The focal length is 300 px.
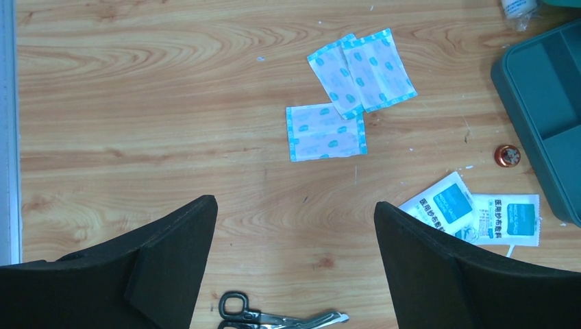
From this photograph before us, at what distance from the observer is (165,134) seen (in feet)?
1.12

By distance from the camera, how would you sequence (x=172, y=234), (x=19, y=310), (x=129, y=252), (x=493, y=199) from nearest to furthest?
(x=19, y=310)
(x=129, y=252)
(x=172, y=234)
(x=493, y=199)

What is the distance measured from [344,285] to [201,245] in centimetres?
24.7

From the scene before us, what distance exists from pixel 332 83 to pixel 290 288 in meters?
0.24

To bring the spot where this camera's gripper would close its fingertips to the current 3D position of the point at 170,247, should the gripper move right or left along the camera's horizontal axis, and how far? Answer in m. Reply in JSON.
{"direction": "left", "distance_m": 0.040}

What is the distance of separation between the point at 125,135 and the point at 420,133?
1.124 feet

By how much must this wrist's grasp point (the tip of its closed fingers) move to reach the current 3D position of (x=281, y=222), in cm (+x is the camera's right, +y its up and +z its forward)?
(-1.6, -4.4, 18.7)

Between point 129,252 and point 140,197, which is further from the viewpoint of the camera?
point 140,197

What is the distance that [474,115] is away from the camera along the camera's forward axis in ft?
1.12

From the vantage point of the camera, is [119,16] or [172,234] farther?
[119,16]

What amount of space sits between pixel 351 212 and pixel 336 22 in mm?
223

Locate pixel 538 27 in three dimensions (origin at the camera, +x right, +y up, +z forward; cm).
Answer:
(28.8, 16.5, 34.6)

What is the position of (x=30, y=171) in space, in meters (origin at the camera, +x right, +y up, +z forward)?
(-0.307, -0.005, 0.339)

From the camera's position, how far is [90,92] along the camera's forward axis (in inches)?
13.53

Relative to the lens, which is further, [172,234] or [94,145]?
[94,145]

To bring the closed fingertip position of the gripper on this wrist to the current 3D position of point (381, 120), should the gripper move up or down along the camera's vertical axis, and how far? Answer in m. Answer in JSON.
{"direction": "up", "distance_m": 0.073}

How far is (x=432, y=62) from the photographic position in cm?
34.6

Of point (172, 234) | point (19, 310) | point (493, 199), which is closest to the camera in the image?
point (19, 310)

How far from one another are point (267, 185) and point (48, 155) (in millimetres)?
258

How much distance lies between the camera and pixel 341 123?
0.34m

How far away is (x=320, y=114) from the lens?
1.120 feet

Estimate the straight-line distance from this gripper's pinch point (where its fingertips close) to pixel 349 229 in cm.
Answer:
20.3

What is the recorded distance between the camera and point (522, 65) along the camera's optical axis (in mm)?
343

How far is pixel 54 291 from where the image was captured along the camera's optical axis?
0.05m

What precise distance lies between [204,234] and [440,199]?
0.933 feet

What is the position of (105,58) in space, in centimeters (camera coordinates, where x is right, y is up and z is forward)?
(-22.5, 12.9, 34.6)

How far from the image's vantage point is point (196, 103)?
1.126 feet
